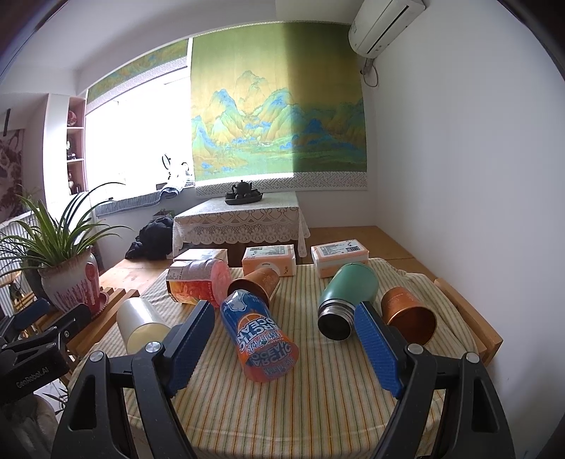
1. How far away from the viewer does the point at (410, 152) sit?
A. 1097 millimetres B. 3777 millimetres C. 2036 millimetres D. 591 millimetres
A.
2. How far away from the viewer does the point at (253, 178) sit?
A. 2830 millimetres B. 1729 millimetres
B.
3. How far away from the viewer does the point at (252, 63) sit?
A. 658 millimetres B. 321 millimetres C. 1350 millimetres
C.
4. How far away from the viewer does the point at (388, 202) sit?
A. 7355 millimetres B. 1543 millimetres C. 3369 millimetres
B.
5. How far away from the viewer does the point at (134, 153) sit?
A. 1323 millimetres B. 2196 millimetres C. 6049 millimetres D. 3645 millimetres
B.
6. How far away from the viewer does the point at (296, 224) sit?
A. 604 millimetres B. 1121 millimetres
B.
